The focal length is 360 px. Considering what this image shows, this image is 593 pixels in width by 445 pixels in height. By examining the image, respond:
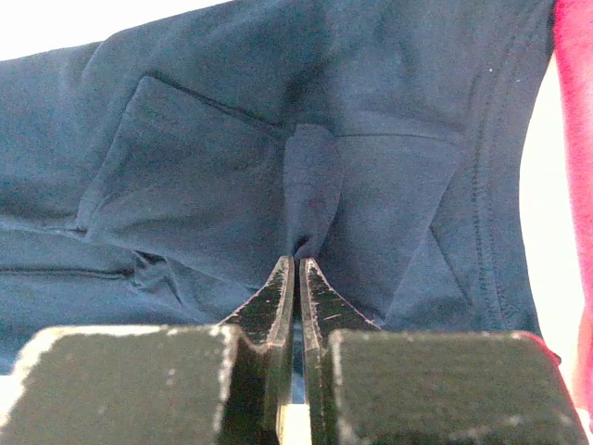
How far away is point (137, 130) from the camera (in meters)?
0.19

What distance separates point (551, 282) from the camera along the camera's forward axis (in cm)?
19.7

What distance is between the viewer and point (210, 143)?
192 mm

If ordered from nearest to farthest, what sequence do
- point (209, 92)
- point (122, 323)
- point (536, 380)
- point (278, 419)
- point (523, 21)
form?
point (536, 380) < point (278, 419) < point (523, 21) < point (209, 92) < point (122, 323)

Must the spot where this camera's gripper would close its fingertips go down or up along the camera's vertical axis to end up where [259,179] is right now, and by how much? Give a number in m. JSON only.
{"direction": "up", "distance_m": 0.040}

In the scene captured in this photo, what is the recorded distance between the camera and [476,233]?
0.625 feet

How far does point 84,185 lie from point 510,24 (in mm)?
238

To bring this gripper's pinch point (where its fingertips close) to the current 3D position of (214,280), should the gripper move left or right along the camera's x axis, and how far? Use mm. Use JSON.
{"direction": "left", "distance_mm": 50}

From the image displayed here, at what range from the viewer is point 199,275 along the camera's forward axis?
0.22 m

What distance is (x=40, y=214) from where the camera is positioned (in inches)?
9.03

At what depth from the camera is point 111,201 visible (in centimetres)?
21.0

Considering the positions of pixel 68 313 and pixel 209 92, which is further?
pixel 68 313

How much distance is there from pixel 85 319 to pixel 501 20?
301mm

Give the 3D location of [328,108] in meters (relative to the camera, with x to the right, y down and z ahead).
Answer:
(0.014, -0.056, 0.180)

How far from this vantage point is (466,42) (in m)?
0.16

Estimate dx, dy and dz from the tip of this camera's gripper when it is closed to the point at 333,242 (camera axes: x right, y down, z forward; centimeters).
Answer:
(1.9, -0.6, 4.7)

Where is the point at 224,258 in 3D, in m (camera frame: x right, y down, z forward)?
(-0.042, 0.020, 0.203)

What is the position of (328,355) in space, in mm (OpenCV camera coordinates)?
(3, 15, 42)

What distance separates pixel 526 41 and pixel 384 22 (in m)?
0.06

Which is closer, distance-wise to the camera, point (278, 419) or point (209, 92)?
point (278, 419)

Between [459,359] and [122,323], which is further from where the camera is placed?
[122,323]

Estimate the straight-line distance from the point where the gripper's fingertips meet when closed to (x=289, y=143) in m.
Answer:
0.07

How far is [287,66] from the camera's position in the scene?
0.584ft

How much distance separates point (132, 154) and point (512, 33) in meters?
0.20

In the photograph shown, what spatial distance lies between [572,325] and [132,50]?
0.28 meters

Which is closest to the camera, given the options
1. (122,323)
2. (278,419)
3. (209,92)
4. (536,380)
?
(536,380)

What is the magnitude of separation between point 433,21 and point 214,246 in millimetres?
154
